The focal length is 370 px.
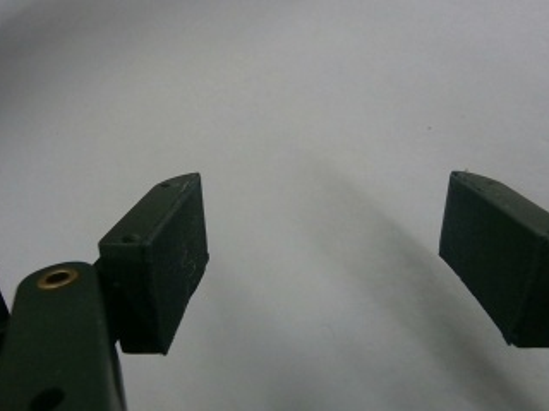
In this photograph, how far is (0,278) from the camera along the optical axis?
201 millimetres

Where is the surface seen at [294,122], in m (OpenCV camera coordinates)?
(0.010, -0.038, 0.172)

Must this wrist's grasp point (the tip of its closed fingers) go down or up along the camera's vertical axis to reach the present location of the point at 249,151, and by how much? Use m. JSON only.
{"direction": "up", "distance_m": 0.032}

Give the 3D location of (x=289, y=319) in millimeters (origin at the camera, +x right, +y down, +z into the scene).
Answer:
(6, 42, 137)

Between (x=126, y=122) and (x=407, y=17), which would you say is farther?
(x=126, y=122)

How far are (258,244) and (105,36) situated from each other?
197mm

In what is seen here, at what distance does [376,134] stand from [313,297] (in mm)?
72

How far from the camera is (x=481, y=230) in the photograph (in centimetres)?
8.1

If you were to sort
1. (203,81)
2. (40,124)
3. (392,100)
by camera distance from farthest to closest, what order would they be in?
(40,124) → (203,81) → (392,100)

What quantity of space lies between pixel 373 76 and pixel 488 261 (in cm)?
11.4

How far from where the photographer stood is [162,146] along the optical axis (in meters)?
0.196

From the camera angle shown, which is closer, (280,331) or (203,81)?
(280,331)

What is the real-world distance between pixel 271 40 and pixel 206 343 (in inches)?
6.04

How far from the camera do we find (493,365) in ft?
0.353

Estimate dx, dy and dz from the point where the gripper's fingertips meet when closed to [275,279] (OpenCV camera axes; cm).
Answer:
(-1.5, 2.2, 3.3)

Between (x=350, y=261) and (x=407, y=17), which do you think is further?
(x=407, y=17)

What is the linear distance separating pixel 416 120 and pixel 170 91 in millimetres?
134

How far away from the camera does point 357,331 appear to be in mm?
126

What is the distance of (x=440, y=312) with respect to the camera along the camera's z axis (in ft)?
0.390

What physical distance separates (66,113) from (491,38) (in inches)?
9.33

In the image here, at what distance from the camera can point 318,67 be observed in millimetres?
180

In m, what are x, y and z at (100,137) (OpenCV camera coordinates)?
(-0.098, -0.038, 0.216)

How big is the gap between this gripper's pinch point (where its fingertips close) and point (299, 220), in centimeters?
4.0

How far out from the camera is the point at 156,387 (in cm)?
14.5

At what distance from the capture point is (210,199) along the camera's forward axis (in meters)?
0.172

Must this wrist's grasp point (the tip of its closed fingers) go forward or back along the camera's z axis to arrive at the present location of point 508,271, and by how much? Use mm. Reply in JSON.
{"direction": "back", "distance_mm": 39}

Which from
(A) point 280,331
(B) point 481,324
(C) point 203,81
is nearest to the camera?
(B) point 481,324
